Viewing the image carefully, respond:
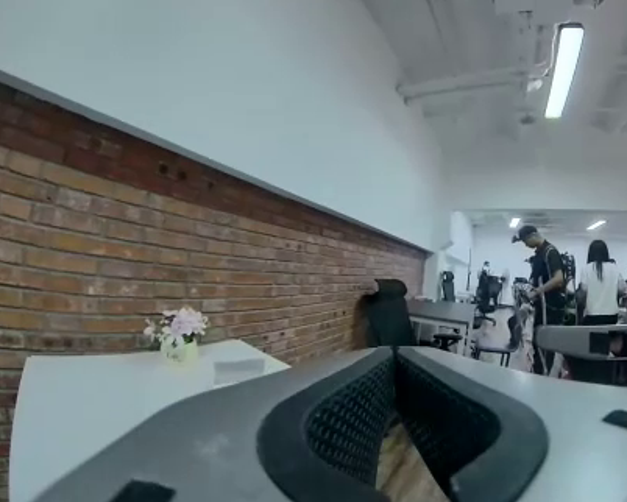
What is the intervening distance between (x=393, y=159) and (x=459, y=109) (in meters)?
1.548

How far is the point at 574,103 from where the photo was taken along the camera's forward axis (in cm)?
138.8

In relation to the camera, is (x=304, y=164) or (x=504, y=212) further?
(x=504, y=212)

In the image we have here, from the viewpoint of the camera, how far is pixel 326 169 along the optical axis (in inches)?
48.65

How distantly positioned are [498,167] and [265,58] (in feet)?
11.371

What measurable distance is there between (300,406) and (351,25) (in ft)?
6.519

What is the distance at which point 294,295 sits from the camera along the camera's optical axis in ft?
4.313

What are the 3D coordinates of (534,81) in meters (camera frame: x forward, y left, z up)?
(1.093, -1.724, 1.447)

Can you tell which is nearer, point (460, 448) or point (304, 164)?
point (460, 448)

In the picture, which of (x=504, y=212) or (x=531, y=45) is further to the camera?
(x=504, y=212)

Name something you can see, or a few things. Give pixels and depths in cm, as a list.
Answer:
- case [237,368]: 73.4 cm
- flower pot [177,329]: 69.1 cm

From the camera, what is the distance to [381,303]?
1771 millimetres

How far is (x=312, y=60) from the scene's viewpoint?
3.432ft

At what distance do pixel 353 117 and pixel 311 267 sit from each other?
979 millimetres

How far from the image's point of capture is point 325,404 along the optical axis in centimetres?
7.2

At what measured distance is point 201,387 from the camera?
649 mm

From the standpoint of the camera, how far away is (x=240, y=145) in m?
0.860

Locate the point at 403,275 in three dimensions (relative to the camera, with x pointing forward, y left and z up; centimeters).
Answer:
(252.2, -99.5, -28.8)
